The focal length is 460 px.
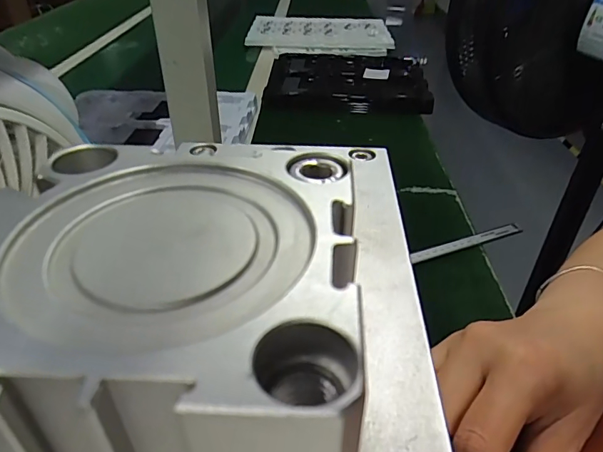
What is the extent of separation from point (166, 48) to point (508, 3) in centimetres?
41.1

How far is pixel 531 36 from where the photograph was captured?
56.3 centimetres

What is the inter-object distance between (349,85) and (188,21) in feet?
1.799

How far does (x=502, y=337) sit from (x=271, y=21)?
1.292 m

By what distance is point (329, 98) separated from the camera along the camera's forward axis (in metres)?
0.841

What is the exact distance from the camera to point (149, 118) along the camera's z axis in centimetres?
72.8

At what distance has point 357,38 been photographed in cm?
123.4

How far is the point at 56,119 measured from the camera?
1.071ft

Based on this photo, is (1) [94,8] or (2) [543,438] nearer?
(2) [543,438]

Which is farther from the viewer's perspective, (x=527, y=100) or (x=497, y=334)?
(x=527, y=100)

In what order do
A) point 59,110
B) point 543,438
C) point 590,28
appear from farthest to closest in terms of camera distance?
point 590,28, point 59,110, point 543,438

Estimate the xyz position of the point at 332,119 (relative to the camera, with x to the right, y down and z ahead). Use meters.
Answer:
(0.056, -0.190, 0.816)

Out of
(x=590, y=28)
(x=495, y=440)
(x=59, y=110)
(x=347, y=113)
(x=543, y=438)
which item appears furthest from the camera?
(x=347, y=113)

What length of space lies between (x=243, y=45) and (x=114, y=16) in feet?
1.406

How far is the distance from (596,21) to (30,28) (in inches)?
55.58

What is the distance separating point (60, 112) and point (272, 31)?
3.360ft

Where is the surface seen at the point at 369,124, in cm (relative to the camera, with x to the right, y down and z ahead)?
(11.9, -17.8, 80.2)

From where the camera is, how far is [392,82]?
0.911 m

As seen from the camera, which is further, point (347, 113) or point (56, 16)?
point (56, 16)

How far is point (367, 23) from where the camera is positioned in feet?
4.468

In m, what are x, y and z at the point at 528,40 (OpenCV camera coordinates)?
(0.285, -0.234, 0.567)

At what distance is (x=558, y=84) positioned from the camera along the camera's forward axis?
0.552 meters

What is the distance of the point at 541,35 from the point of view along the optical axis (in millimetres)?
552
